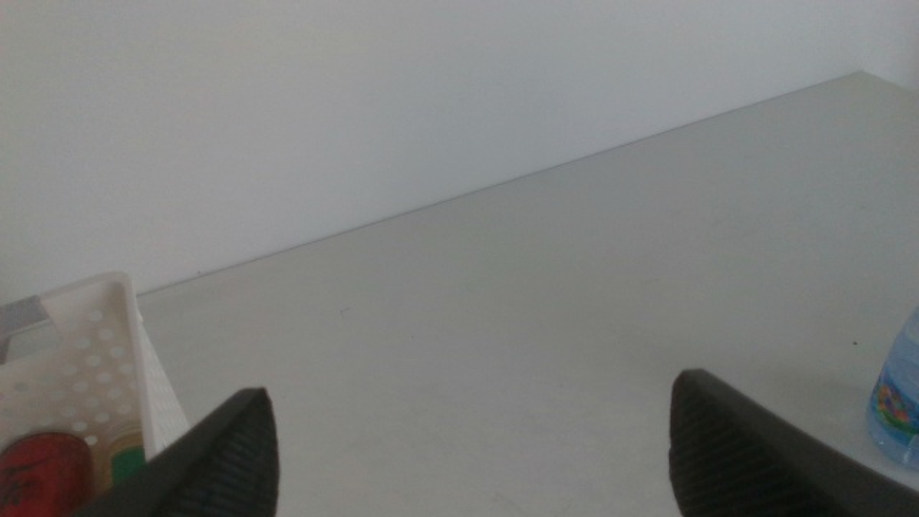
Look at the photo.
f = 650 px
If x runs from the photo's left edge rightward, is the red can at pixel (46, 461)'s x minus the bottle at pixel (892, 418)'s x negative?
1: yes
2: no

1

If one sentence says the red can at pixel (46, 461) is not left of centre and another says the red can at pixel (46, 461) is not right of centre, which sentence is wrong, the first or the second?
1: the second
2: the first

2

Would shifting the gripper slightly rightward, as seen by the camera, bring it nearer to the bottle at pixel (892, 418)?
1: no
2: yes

2

